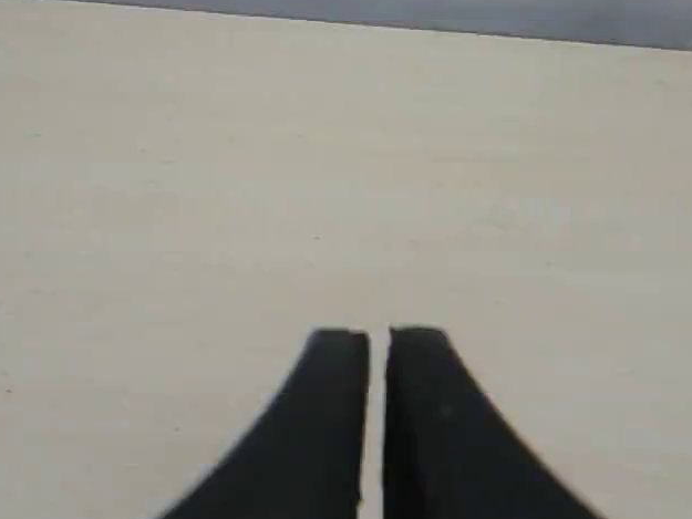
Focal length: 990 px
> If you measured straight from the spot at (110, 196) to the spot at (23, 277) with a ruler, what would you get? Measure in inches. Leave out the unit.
2.8
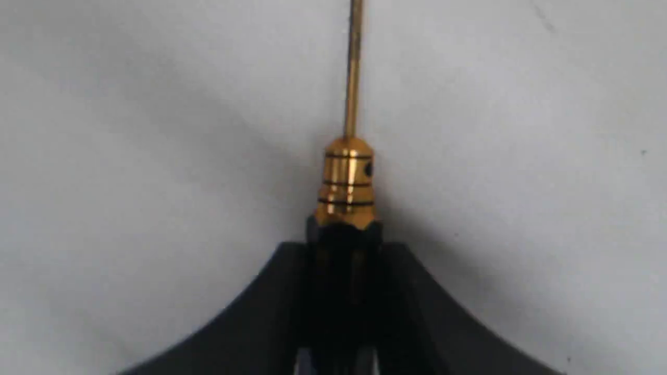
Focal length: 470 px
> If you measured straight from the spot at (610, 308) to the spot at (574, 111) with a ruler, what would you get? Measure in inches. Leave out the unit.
2.2
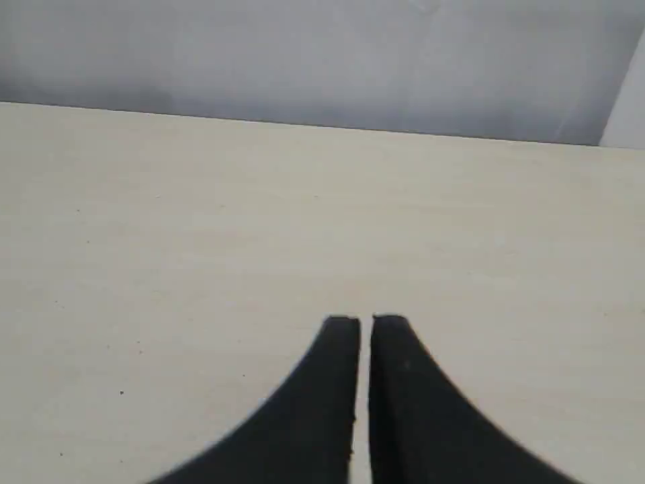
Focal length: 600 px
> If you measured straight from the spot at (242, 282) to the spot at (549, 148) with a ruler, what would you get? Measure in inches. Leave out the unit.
16.3
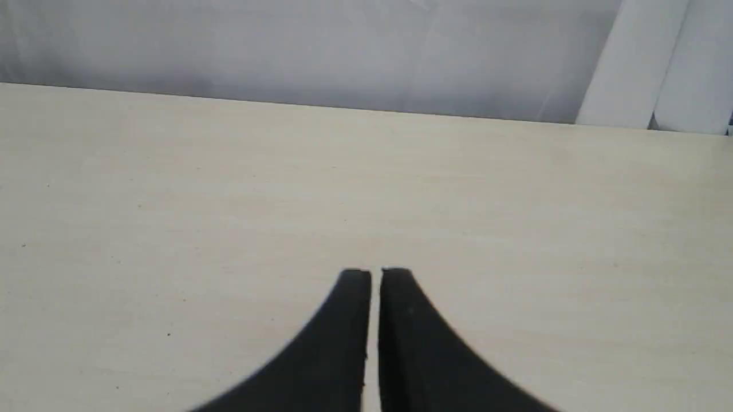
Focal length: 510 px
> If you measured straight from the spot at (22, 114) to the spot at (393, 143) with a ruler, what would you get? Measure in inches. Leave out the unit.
17.1
